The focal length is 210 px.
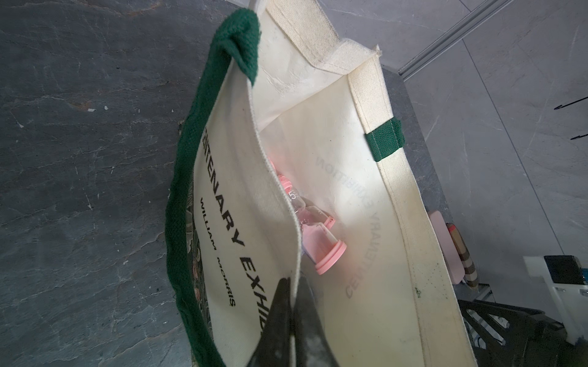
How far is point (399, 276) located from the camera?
0.21 meters

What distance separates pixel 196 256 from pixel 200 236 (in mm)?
34

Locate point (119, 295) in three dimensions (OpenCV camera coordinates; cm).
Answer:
(-18.4, 11.8, 21.8)

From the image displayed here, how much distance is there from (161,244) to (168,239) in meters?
0.03

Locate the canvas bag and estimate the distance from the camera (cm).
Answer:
[350,190], 25.6 cm

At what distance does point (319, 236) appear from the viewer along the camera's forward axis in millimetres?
260

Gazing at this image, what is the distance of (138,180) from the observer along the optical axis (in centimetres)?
25.4

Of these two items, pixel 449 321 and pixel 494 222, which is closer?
pixel 449 321

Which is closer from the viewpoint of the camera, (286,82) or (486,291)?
(286,82)

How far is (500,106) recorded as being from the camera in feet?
1.93

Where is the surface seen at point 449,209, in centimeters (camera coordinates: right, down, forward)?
(50.5, 9.7, 66.4)

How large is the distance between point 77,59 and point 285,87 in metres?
0.28

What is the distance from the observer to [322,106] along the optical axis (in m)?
0.22

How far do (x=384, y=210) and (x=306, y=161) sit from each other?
109mm

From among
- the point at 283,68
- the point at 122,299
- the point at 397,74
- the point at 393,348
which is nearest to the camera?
the point at 283,68

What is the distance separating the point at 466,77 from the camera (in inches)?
24.97

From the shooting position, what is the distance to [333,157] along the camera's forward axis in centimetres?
24.4

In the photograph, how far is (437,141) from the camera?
2.327 feet
